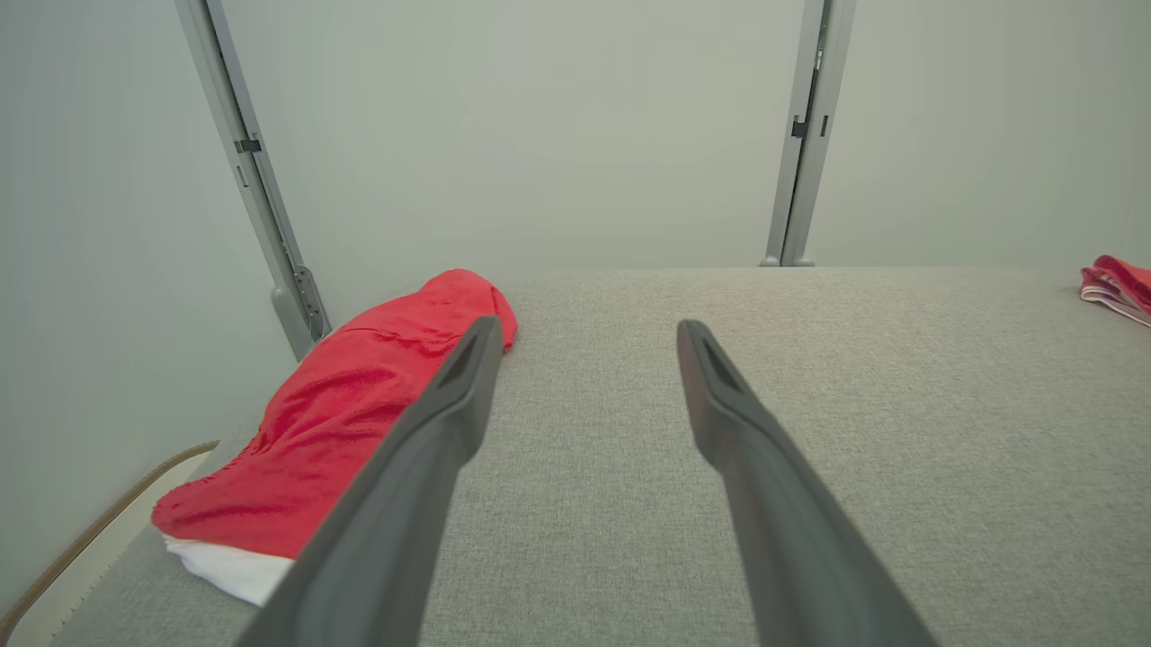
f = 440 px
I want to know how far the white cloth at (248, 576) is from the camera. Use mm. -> 208
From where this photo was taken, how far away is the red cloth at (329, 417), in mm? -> 258
